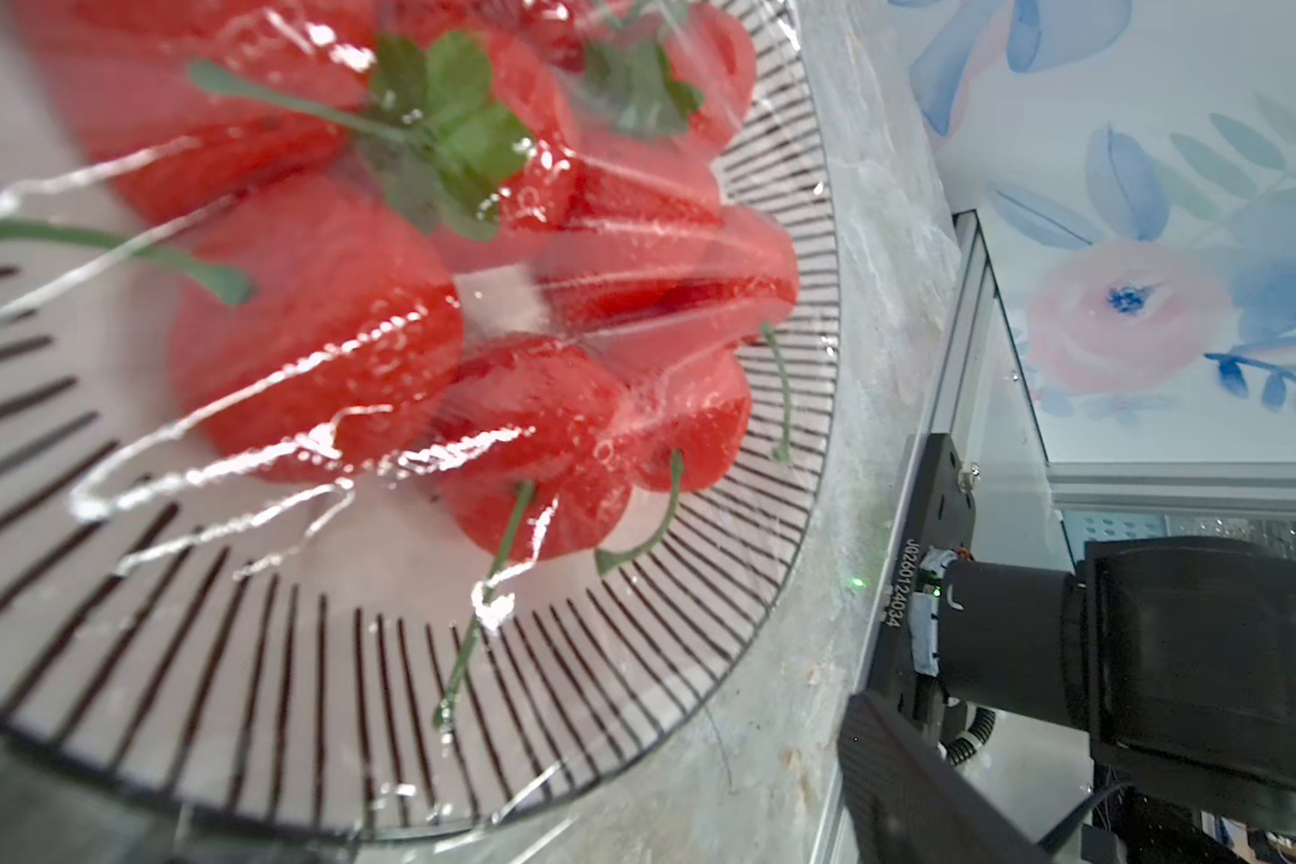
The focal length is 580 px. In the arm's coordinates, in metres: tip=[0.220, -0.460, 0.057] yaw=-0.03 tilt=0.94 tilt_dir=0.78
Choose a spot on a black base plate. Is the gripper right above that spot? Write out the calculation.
Black base plate: at (901, 584)
Going straight down, the gripper lands at: (477, 658)
Offset right in the picture ≈ 0.232 m
Offset up in the picture ≈ -0.009 m (measured in the arm's xy plane; from this camera angle, the point appears above the landing spot)
Picture right, in the arm's axes = (cos(yaw), sin(yaw)) = (cos(-0.03), sin(-0.03)) = (1.000, -0.030)
Picture up, in the arm's axes = (-sin(yaw), cos(yaw)) = (0.030, 1.000)
Move = offset right × picture right + offset up × picture up = 0.232 × (1.000, -0.030) + (-0.009) × (0.030, 1.000) = (0.232, -0.016) m
New position = tip + move = (0.220, -0.460) + (0.232, -0.016) = (0.452, -0.476) m
Length of the move = √(0.232² + (-0.016)²) = 0.233 m
Lined up (within 0.02 m)? 0.233 ≥ 0.02, so no
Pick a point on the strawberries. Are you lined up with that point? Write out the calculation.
Strawberries: at (334, 330)
Going straight down, the gripper lands at: (477, 658)
Offset right in the picture ≈ -0.045 m
Offset up in the picture ≈ 0.055 m
Picture right, in the arm's axes = (cos(yaw), sin(yaw)) = (cos(-0.03), sin(-0.03)) = (1.000, -0.030)
Picture up, in the arm's axes = (-sin(yaw), cos(yaw)) = (0.030, 1.000)
Move = offset right × picture right + offset up × picture up = -0.045 × (1.000, -0.030) + 0.055 × (0.030, 1.000) = (-0.043, 0.056) m
New position = tip + move = (0.220, -0.460) + (-0.043, 0.056) = (0.177, -0.404) m
Length of the move = √((-0.043)² + 0.056²) = 0.071 m
Lined up (within 0.02 m)? 0.071 ≥ 0.02, so no
